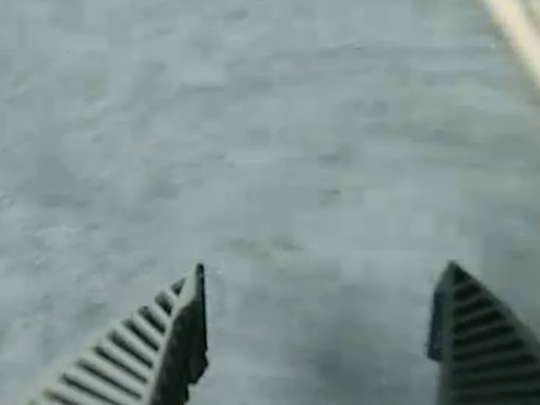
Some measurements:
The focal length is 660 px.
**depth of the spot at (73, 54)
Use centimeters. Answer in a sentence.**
The spot at (73, 54) lies at roughly 23.5 cm from the camera.

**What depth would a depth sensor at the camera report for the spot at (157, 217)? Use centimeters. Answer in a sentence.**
From where the picture was taken, the spot at (157, 217) is about 21.0 cm away.

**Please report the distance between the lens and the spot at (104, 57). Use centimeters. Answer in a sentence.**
Relative to the camera, the spot at (104, 57) sits at a depth of 23.5 cm.

